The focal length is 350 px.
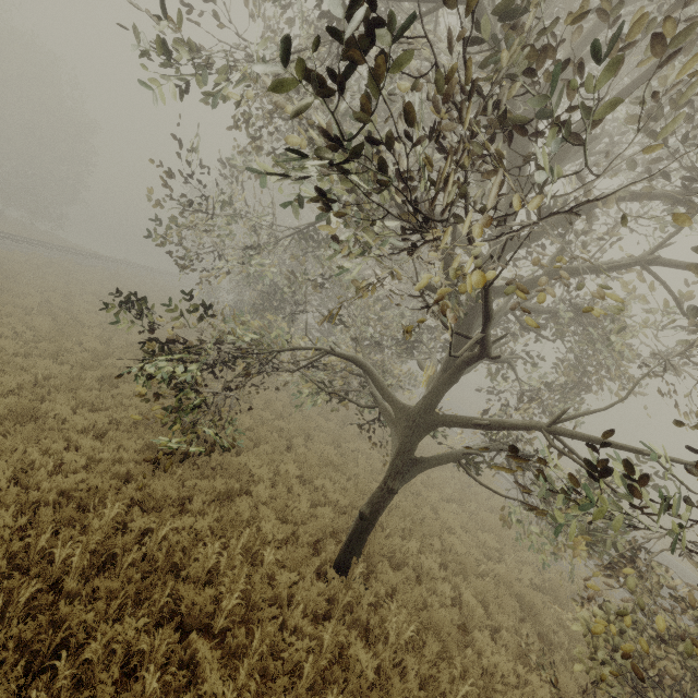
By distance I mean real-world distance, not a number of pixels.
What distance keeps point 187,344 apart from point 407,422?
4582 millimetres

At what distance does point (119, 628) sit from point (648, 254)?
8964 mm

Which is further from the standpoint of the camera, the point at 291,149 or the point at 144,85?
the point at 144,85

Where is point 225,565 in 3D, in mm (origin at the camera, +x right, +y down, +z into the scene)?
(-1947, 3404, 5488)

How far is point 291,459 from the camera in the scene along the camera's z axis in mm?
9992

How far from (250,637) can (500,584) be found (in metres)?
6.76

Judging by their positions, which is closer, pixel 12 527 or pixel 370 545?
pixel 12 527

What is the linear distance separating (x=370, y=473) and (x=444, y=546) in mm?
3377

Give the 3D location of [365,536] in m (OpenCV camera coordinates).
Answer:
(0.33, 3.63, 6.77)

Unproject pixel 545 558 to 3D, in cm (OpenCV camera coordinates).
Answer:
(401, 428, 712)

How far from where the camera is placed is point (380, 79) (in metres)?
2.02

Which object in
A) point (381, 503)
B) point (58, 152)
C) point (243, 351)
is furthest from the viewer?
point (58, 152)

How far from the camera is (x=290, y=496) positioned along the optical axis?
848cm

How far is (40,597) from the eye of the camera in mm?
4387

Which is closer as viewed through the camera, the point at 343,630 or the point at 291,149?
the point at 291,149

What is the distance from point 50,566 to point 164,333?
13804mm

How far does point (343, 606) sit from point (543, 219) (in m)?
6.43

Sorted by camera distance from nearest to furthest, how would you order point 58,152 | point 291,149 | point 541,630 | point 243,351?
point 291,149 < point 243,351 < point 541,630 < point 58,152

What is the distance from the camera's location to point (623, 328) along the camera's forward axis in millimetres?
5922

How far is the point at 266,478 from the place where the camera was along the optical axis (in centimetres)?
873

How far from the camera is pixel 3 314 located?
468 inches

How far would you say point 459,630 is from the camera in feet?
22.7
